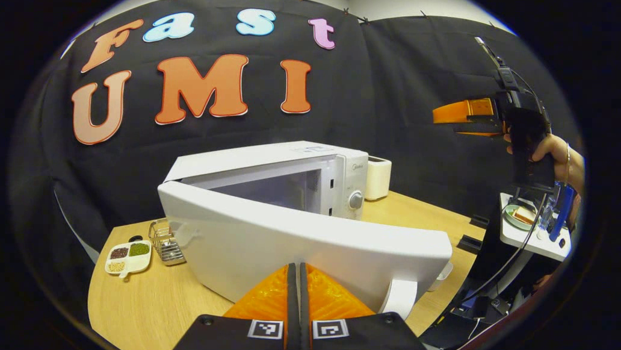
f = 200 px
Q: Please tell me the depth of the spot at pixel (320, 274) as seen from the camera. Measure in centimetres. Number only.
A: 11.7
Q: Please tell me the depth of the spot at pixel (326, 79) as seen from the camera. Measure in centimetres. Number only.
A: 92.2
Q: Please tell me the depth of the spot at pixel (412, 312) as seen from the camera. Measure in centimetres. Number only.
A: 23.2
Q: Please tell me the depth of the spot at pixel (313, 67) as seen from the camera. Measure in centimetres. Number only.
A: 85.7
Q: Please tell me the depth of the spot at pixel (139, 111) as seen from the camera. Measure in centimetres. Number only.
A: 46.4
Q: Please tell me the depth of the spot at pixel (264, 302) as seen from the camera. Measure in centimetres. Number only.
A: 8.3
